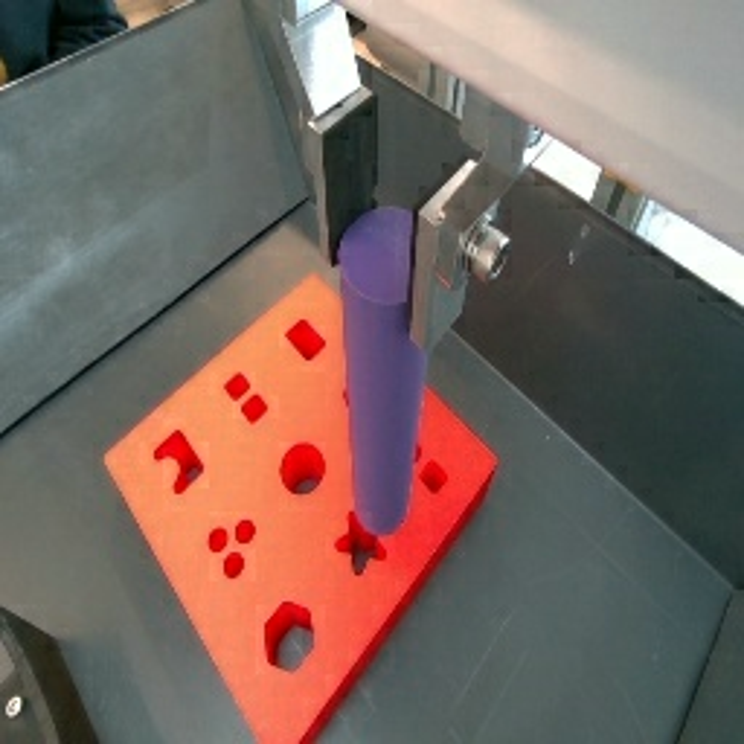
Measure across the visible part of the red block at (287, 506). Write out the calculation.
True size ≈ 22.9 cm
Edge pixels: (176, 393), (396, 617)
Apparent size = √((396 - 176)² + (617 - 393)²) = 314 px
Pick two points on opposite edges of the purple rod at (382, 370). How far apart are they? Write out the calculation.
True size ≈ 2.9 cm
Edge pixels: (346, 372), (424, 368)
Apparent size = √((424 - 346)² + (372 - 368)²) = 78 px
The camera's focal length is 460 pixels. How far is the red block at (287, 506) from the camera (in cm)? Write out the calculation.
Depth = focal length · true size / apparent size = 460 · 22.9 / 314 = 33.5 cm
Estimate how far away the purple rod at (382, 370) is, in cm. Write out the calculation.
Depth = focal length · true size / apparent size = 460 · 2.9 / 78 = 17.1 cm
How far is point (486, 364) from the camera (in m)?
0.47
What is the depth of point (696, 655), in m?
0.34
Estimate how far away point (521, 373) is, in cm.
44.6
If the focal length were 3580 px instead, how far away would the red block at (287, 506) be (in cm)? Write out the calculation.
Depth = focal length · true size / apparent size = 3580 · 22.9 / 314 = 261.1 cm
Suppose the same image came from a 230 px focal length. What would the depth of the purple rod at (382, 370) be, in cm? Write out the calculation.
Depth = focal length · true size / apparent size = 230 · 2.9 / 78 = 8.6 cm
